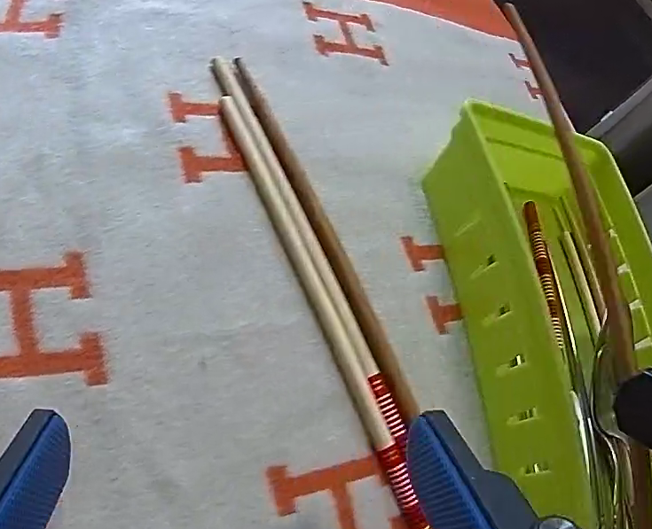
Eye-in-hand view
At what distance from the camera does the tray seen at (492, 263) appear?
Roughly 8.2 inches

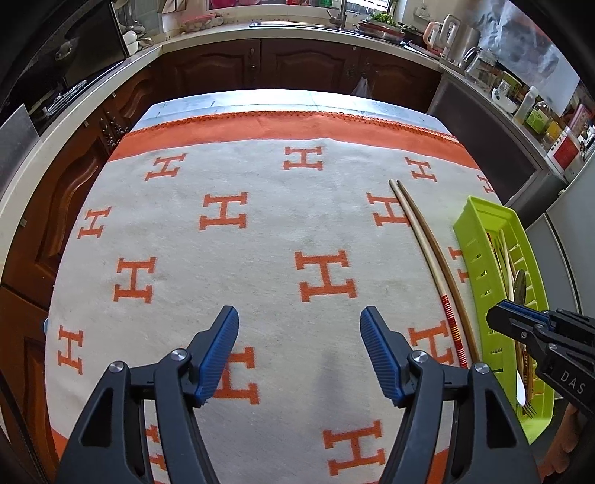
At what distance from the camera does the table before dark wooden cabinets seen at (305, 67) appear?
Roughly 24.5 inches

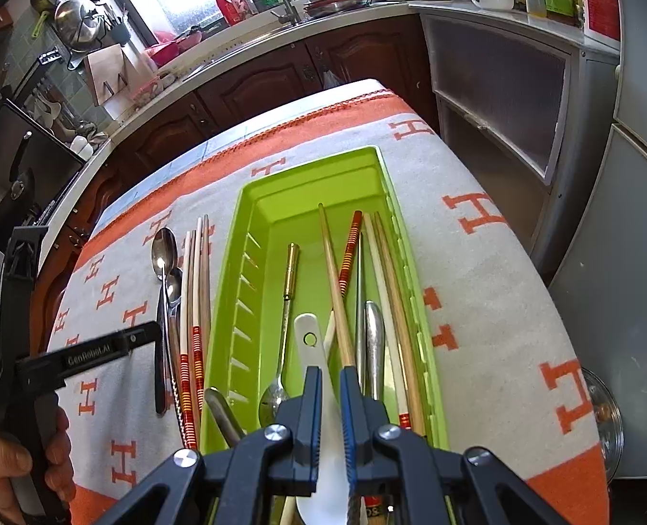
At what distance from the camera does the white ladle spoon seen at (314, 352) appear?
Roughly 5.7 inches

